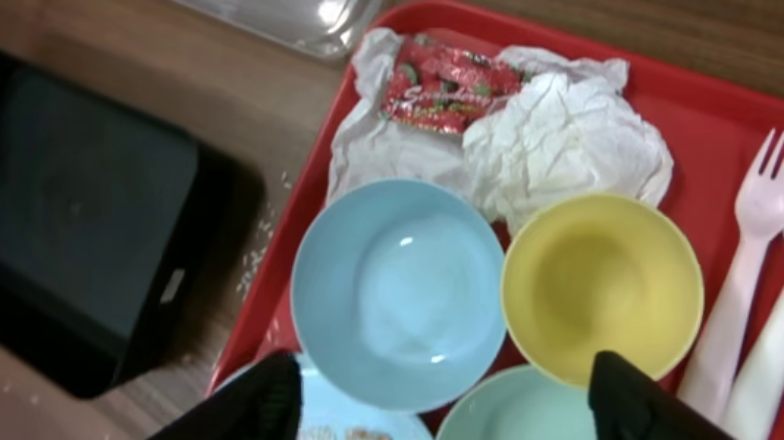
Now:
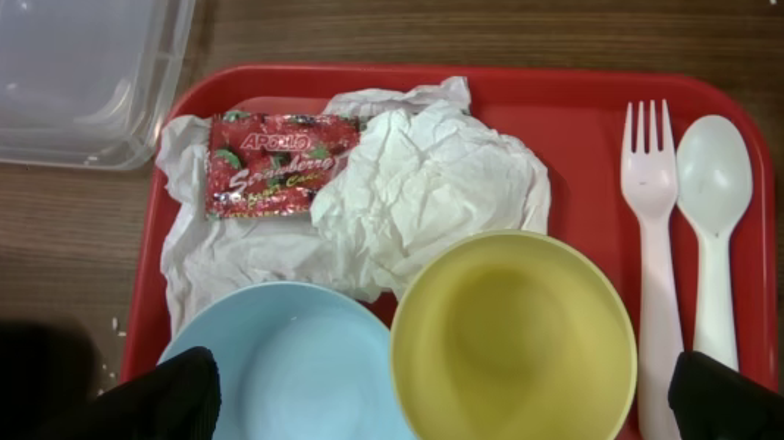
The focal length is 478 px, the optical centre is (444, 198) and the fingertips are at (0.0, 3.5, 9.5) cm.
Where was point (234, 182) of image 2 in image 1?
[408, 94]
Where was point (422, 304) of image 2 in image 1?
[532, 237]
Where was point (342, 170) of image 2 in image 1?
[499, 110]
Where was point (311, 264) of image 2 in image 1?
[448, 178]
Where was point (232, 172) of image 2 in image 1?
[409, 85]
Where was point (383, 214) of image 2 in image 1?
[521, 157]
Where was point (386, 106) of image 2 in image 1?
[550, 67]
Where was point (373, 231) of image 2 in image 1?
[509, 167]
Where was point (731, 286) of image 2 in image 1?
out of view
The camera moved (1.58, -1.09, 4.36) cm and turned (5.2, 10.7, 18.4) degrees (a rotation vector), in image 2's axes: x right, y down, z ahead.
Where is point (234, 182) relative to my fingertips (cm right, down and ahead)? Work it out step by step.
In image 1: (408, 94)
Lens distortion: small
With the camera's turn undone = (408, 94) rotated by (-5.2, -10.7, -18.4) degrees = (293, 166)
Shift in x = 293 − 234 = 59 px
Pixels from centre = 293 − 444 = -151 px
Depth = (focal length × move right − pixels from centre × move ahead) ÷ shift = (478 × 1.58 − (-151) × 4.36) ÷ 59 = (755.24 − (-658.36)) ÷ 59 = 1413.6 ÷ 59 = 24.0 cm
Right of the camera = (x − centre x) × depth ÷ focal length = (234 − 444) × 24.0 ÷ 478 = -10.5 cm
Down from the camera = (y − centre y) × depth ÷ focal length = (182 − 198) × 24.0 ÷ 478 = -0.8 cm
Offset = (right, down, depth) − fingertips = (-10.5, -0.8, 24.0) − (0.0, 3.5, 9.5) = (-10.5, -4.3, 14.5) cm
Is that point where the fingertips would close? no
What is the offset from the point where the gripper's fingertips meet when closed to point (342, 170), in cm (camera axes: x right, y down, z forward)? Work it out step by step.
In image 1: (499, 110)
Lens distortion: small
With the camera's turn undone = (499, 110) rotated by (-5.2, -10.7, -18.4) degrees = (387, 155)
Shift in x = 387 − 342 = 45 px
Pixels from centre = 387 − 444 = -57 px
Depth = (focal length × move right − pixels from centre × move ahead) ÷ shift = (478 × 1.58 − (-57) × 4.36) ÷ 45 = (755.24 − (-248.52)) ÷ 45 = 1003.76 ÷ 45 = 22.3 cm
Right of the camera = (x − centre x) × depth ÷ focal length = (342 − 444) × 22.3 ÷ 478 = -4.8 cm
Down from the camera = (y − centre y) × depth ÷ focal length = (170 − 198) × 22.3 ÷ 478 = -1.3 cm
Offset = (right, down, depth) − fingertips = (-4.8, -1.3, 22.3) − (0.0, 3.5, 9.5) = (-4.8, -4.8, 12.8) cm
Is that point where the fingertips would close? no
